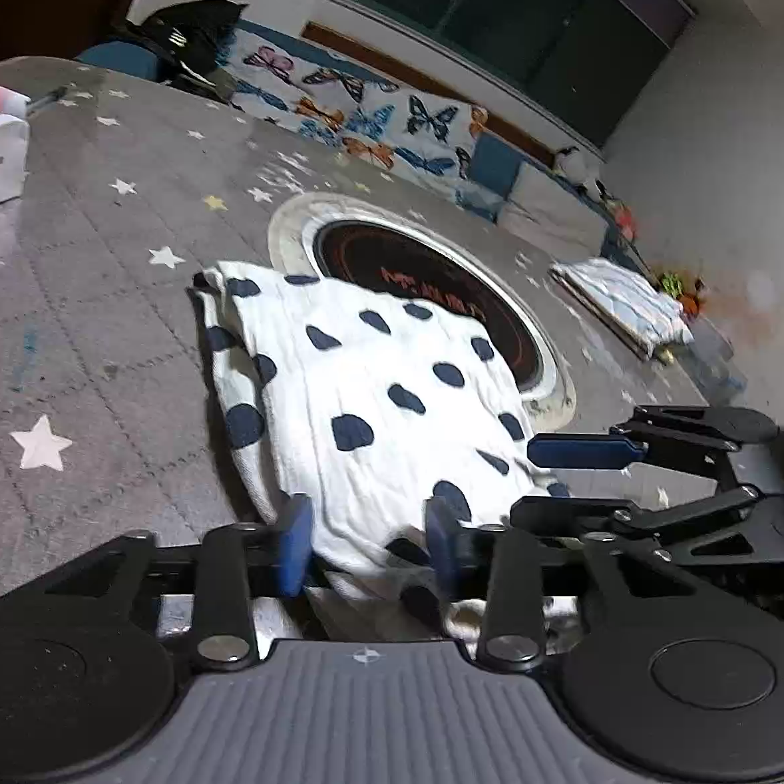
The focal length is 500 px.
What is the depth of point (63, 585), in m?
0.070
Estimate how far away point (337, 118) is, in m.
1.739
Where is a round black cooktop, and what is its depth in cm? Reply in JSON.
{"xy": [363, 253], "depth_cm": 43.1}
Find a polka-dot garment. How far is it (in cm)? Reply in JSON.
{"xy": [370, 403], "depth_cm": 22.3}
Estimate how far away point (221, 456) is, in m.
0.203
